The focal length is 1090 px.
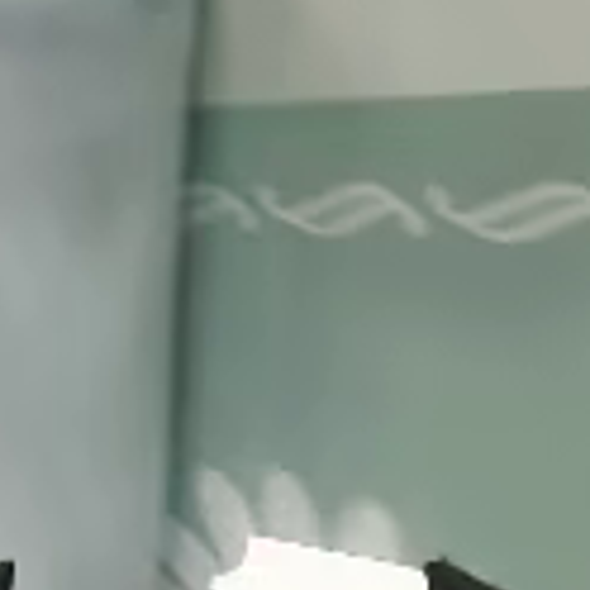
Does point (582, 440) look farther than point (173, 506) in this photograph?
No

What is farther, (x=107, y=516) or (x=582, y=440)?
(x=107, y=516)

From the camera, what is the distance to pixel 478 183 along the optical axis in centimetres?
18.8

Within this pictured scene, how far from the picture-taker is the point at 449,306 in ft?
0.651

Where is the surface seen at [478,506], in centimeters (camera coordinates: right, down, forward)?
(3.5, 4.0, 20.7)

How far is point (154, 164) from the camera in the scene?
0.225 metres

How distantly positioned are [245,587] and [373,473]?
0.170 ft

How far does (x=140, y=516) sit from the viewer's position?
257 millimetres

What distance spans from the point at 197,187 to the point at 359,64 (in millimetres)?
45

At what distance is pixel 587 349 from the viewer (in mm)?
186

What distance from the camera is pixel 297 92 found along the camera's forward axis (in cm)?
20.2

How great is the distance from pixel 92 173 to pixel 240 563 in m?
0.095

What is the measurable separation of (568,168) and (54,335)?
0.413 ft

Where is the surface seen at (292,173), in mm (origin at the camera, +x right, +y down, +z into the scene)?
(-1, -23, 208)

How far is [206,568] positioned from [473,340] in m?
0.096

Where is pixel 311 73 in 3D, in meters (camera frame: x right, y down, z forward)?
(0.003, -0.039, 0.199)

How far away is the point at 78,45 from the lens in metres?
0.225

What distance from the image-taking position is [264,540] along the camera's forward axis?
0.241 m

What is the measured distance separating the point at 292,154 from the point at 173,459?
0.084 metres

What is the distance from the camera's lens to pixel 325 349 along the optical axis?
0.709 ft
